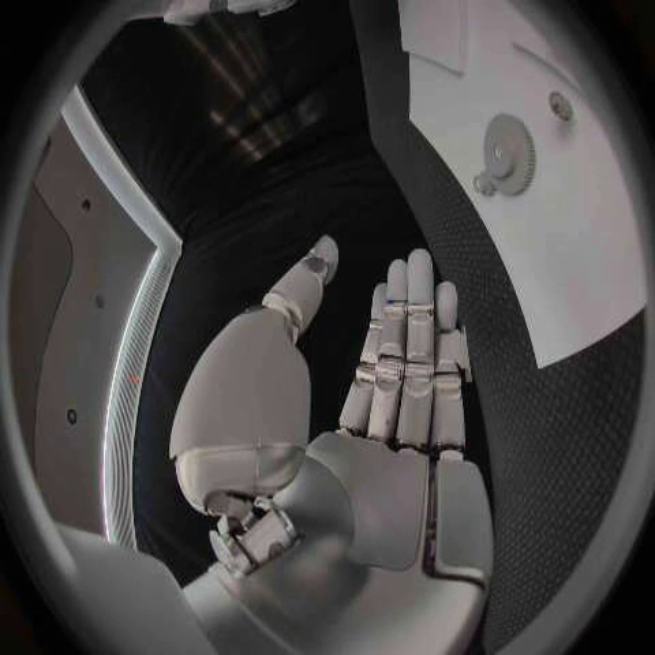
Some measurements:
Q: Farther one, point (291, 167) or point (273, 273)?
A: It would be point (291, 167).
Q: Can you estimate how far point (206, 194) is from point (291, 167), in millimeters? A rough figure will do.
A: About 828 millimetres.
Q: Report the depth value at point (206, 194). Answer in millimeters. A rough figure will do.
A: About 1323 millimetres.
Q: hey which is further back, point (188, 255) or point (350, 178)
A: Point (188, 255), it's more distant.
